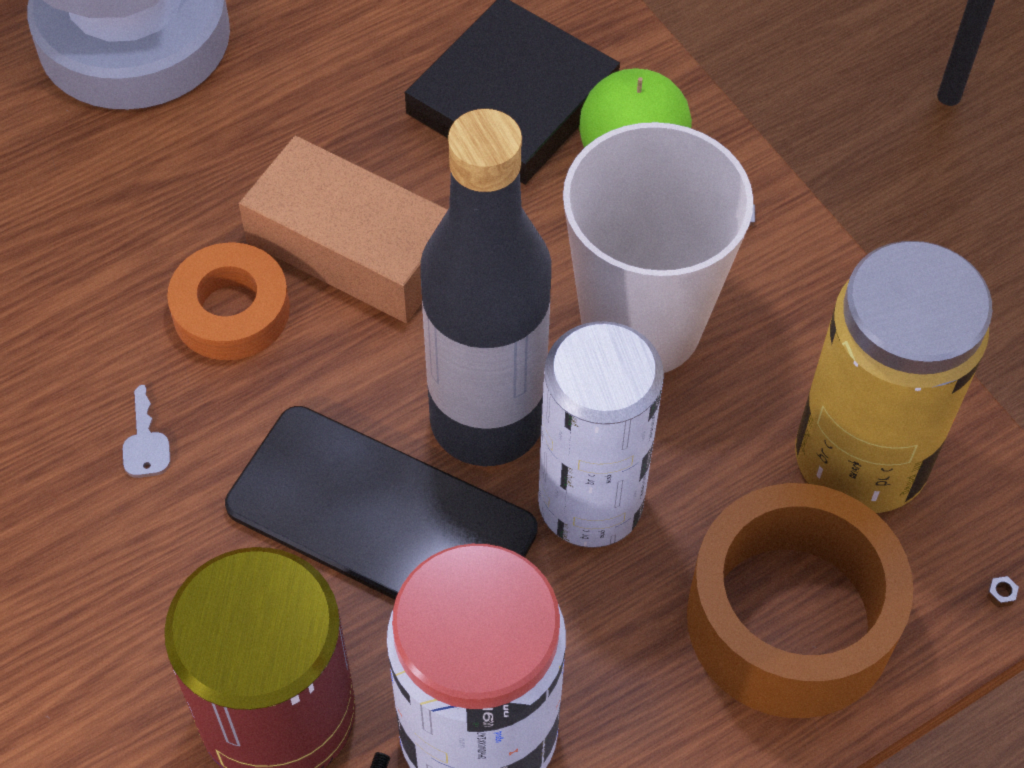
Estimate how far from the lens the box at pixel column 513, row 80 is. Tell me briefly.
It's 102.5 cm away.

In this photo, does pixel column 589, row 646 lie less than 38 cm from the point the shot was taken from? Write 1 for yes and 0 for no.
0

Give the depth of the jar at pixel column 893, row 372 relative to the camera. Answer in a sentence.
The jar at pixel column 893, row 372 sits about 79.6 cm away.

